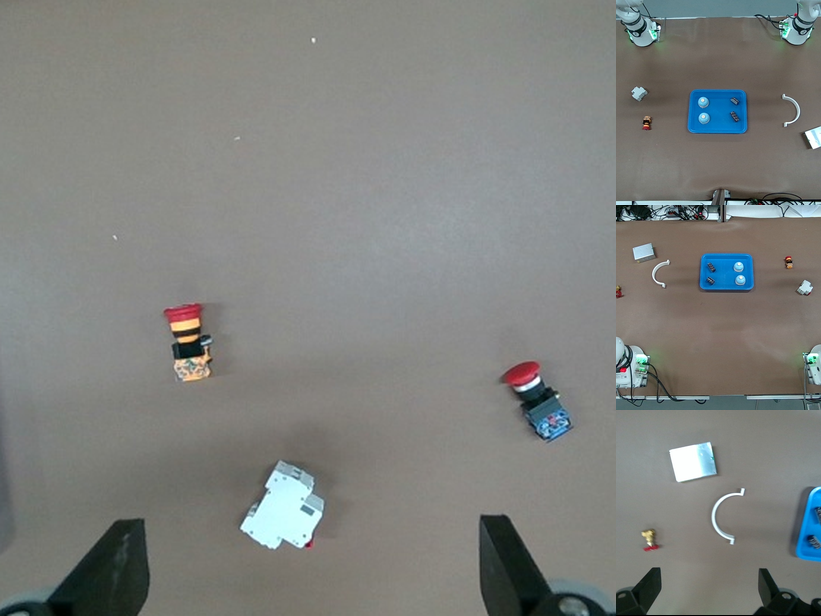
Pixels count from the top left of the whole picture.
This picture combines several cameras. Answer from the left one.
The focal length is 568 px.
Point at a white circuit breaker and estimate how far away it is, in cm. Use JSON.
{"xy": [286, 506], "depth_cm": 58.1}
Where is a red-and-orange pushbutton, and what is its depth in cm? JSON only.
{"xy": [189, 344], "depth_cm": 58.0}
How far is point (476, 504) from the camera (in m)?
0.613
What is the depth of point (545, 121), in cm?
58.5
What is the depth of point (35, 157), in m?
0.598
